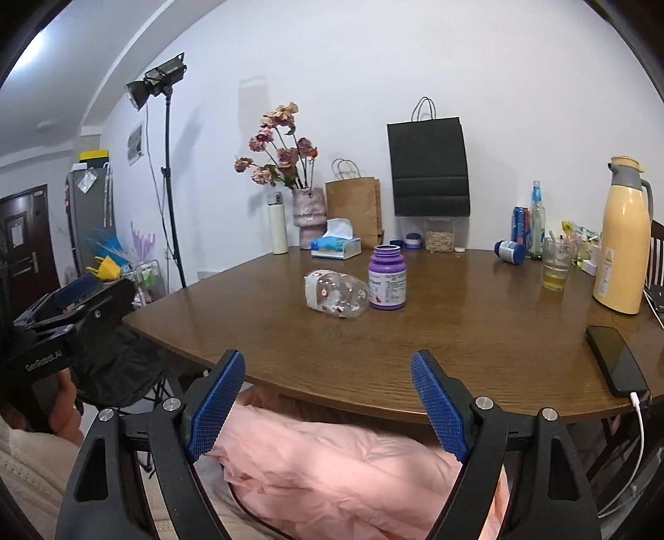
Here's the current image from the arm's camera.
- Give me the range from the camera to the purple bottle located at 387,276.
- 38.6 centimeters.
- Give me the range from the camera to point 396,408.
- 20.3 centimeters.
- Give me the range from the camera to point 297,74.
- 85.1 centimeters.
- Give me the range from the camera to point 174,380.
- 49.5 centimeters.
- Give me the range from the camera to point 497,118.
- 61.2 centimeters.
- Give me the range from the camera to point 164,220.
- 151.6 centimeters.
